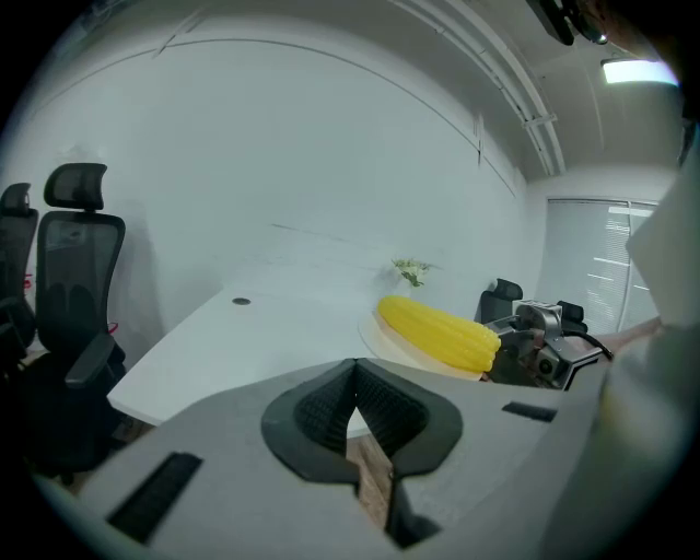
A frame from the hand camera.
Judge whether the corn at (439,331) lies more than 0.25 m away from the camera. No
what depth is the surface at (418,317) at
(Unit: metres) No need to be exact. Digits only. 0.18
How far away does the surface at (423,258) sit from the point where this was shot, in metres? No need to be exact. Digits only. 0.99
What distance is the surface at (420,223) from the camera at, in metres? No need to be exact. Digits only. 0.93
